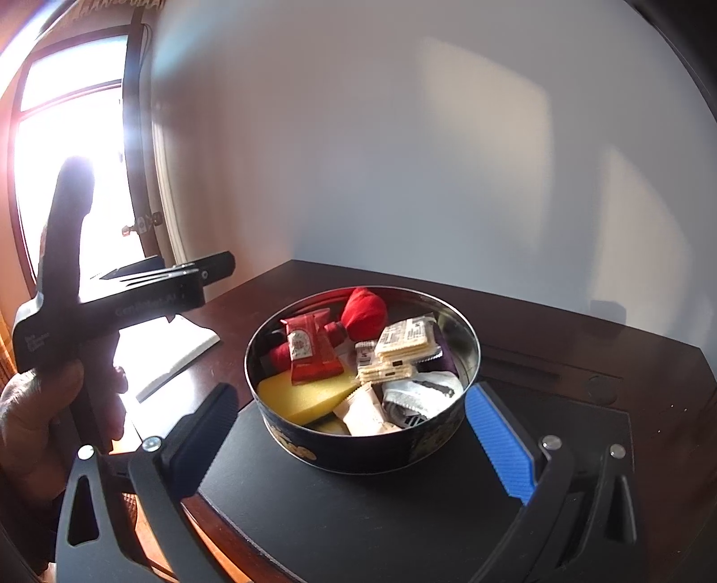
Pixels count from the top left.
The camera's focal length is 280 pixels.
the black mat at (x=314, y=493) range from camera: 0.218 m
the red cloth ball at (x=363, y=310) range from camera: 0.360 m
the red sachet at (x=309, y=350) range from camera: 0.295 m
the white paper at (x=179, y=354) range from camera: 0.417 m
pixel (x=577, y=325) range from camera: 0.411 m
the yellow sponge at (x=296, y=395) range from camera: 0.276 m
